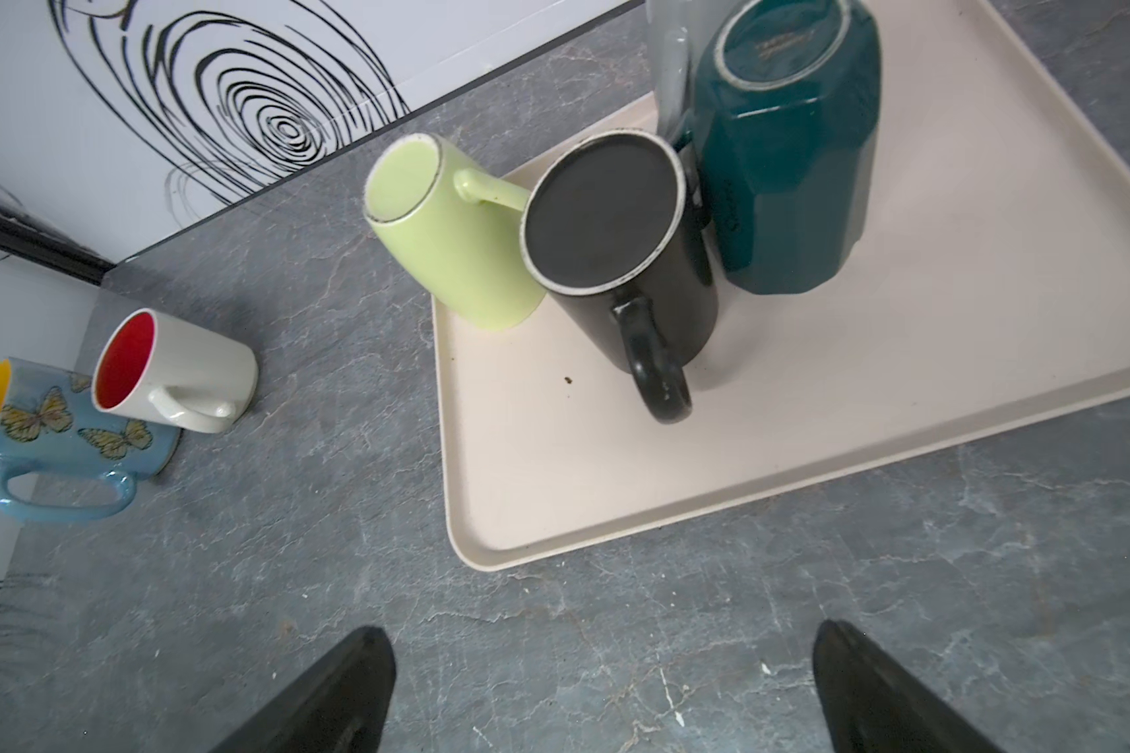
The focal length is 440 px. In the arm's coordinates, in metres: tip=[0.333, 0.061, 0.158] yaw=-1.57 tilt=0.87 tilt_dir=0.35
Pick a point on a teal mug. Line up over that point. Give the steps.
Teal mug: pixel (792, 171)
Where the gripper would land: (715, 598)
Offset right in the image ≈ 0.057 m
Offset up in the image ≈ 0.153 m
Image right, in the arm's axes = (cos(yaw), sin(yaw)) = (cos(-1.57), sin(-1.57)) = (0.001, -1.000)
Image up, in the arm's axes = (-sin(yaw), cos(yaw)) = (1.000, 0.001)
Move = offset right × image right + offset up × image up = 0.057 × (0.001, -1.000) + 0.153 × (1.000, 0.001) = (0.153, -0.057) m
Target = tip + move = (0.333, 0.061) + (0.153, -0.057) = (0.486, 0.004) m
Distance to move = √(0.153² + (-0.057)²) = 0.163 m
Lined up before moving (within 0.02 m)? 0.163 ≥ 0.02, so no
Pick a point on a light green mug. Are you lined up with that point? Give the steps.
Light green mug: pixel (448, 240)
Where the gripper would land: (715, 598)
Offset right in the image ≈ -0.119 m
Offset up in the image ≈ 0.173 m
Image right, in the arm's axes = (cos(yaw), sin(yaw)) = (cos(-1.57), sin(-1.57)) = (0.001, -1.000)
Image up, in the arm's axes = (-sin(yaw), cos(yaw)) = (1.000, 0.001)
Move = offset right × image right + offset up × image up = -0.119 × (0.001, -1.000) + 0.173 × (1.000, 0.001) = (0.173, 0.119) m
Target = tip + move = (0.333, 0.061) + (0.173, 0.119) = (0.506, 0.180) m
Distance to move = √(0.173² + 0.119²) = 0.210 m
Lined up (within 0.02 m)? 0.210 ≥ 0.02, so no
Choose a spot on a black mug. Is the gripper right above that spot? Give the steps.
Black mug: pixel (619, 233)
Where the gripper would land: (715, 598)
Offset right in the image ≈ -0.014 m
Offset up in the image ≈ 0.139 m
Image right, in the arm's axes = (cos(yaw), sin(yaw)) = (cos(-1.57), sin(-1.57)) = (0.001, -1.000)
Image up, in the arm's axes = (-sin(yaw), cos(yaw)) = (1.000, 0.001)
Move = offset right × image right + offset up × image up = -0.014 × (0.001, -1.000) + 0.139 × (1.000, 0.001) = (0.139, 0.014) m
Target = tip + move = (0.333, 0.061) + (0.139, 0.014) = (0.472, 0.075) m
Distance to move = √(0.139² + 0.014²) = 0.140 m
Lined up (within 0.02 m)? 0.140 ≥ 0.02, so no
